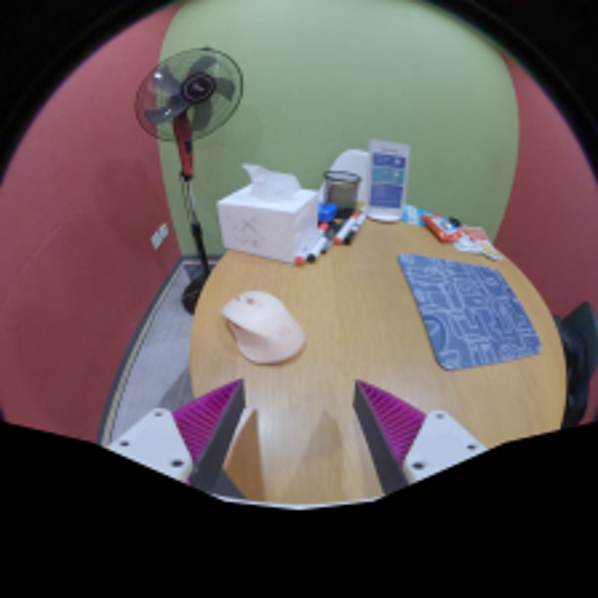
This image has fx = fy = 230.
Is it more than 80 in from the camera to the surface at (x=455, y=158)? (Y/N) N
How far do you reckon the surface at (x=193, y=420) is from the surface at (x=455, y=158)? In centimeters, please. 161.5 cm
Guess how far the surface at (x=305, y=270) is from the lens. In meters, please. 0.372 m
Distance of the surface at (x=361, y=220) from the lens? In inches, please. 19.4 in
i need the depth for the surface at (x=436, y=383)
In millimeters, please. 227 mm
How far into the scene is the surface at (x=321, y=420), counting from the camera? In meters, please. 0.204 m
